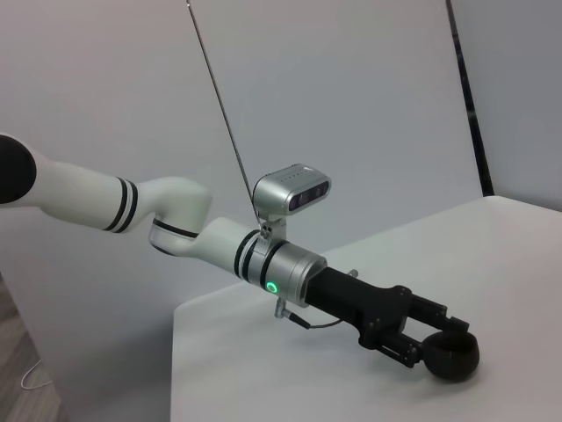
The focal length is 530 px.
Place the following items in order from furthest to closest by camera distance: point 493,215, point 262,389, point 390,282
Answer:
1. point 493,215
2. point 390,282
3. point 262,389

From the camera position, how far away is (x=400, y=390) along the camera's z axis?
50.2 cm

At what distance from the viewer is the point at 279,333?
68.4 centimetres

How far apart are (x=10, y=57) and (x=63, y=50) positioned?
2.83 inches

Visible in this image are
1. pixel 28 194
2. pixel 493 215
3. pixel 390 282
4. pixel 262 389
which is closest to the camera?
pixel 28 194

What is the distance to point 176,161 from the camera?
83.4 cm

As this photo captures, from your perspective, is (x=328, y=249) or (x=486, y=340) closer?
(x=486, y=340)

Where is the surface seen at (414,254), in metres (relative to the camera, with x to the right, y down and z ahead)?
(0.193, 0.064, 0.809)

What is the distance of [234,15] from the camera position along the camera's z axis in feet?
2.648

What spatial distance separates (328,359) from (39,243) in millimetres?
483

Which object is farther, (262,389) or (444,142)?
(444,142)

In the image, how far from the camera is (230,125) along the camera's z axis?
0.843 metres

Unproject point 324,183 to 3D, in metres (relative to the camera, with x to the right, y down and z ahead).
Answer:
(0.041, -0.032, 0.583)

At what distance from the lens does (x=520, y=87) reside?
2.654 ft

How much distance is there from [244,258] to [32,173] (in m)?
0.226

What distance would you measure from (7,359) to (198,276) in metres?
1.829

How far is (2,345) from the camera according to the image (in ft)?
8.121

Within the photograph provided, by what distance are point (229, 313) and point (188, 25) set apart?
0.431 m

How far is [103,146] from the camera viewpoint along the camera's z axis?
2.635 feet

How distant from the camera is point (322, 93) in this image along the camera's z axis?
86.5cm

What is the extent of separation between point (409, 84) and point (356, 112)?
0.339ft

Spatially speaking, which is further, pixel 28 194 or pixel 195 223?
pixel 195 223

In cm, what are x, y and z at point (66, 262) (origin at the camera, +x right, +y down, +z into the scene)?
(-33.8, 7.7, 82.2)
